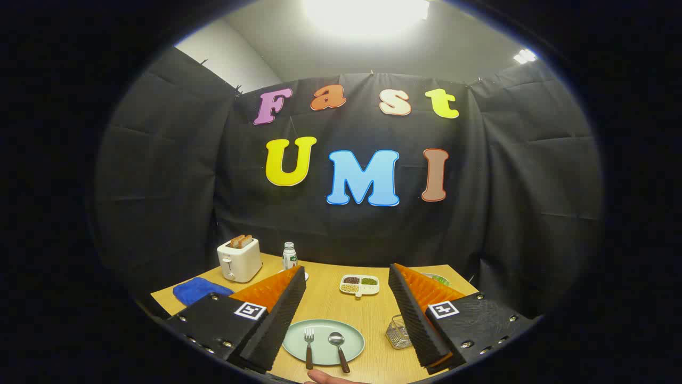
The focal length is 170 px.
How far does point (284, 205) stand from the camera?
92.8 centimetres

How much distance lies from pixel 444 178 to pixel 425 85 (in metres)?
0.703

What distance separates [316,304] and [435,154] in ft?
3.044

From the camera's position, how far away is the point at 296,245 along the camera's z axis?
91.7 cm

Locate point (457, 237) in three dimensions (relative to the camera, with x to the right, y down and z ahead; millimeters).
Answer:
(593, 230, 768)

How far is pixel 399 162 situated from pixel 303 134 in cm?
55.5

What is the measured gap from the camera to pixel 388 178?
0.830 meters

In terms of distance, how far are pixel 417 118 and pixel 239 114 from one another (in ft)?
4.108

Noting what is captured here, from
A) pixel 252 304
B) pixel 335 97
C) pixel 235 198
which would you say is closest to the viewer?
pixel 252 304

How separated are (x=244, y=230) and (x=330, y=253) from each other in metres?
0.603

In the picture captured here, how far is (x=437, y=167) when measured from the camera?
79.1cm

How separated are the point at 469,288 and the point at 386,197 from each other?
0.633 m

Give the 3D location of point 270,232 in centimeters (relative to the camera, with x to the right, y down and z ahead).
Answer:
(-44.1, 22.4, 94.8)

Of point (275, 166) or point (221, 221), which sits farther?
point (221, 221)

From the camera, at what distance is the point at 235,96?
104.1cm

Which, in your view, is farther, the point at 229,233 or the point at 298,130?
the point at 229,233

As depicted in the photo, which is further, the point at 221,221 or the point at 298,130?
the point at 221,221

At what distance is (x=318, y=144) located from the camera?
892mm

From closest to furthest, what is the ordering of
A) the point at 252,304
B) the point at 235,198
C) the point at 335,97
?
the point at 252,304 < the point at 335,97 < the point at 235,198

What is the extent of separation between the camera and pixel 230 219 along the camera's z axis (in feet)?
3.348

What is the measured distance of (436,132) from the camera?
786 mm

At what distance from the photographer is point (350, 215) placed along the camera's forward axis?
86.4cm

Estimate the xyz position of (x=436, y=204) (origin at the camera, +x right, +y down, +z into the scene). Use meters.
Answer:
(0.457, 0.029, 0.796)
